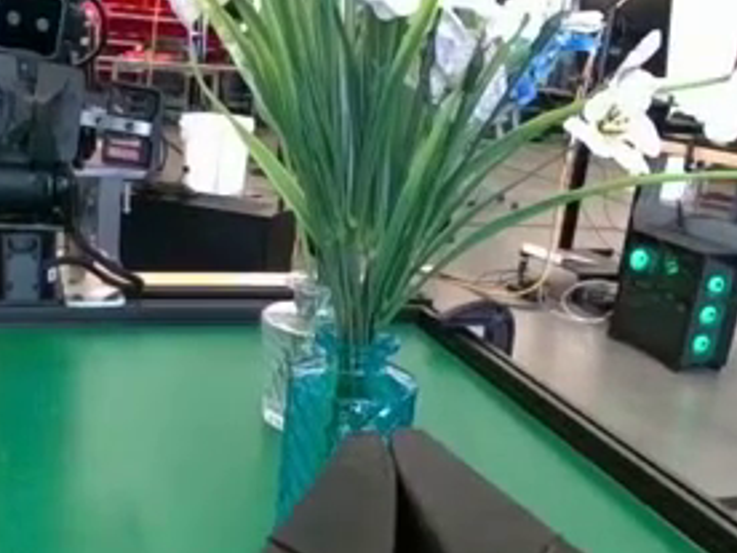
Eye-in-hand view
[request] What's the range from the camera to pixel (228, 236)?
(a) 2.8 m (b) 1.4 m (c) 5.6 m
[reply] (a) 2.8 m
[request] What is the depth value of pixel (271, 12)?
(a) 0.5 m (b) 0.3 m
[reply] (b) 0.3 m
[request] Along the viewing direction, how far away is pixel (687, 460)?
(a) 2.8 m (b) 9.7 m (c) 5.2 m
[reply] (a) 2.8 m
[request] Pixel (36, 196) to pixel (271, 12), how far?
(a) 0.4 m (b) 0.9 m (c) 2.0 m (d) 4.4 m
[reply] (a) 0.4 m
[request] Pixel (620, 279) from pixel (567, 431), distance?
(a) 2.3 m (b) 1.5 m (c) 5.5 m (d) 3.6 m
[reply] (d) 3.6 m
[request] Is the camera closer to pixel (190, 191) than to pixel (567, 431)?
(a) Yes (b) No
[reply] (b) No
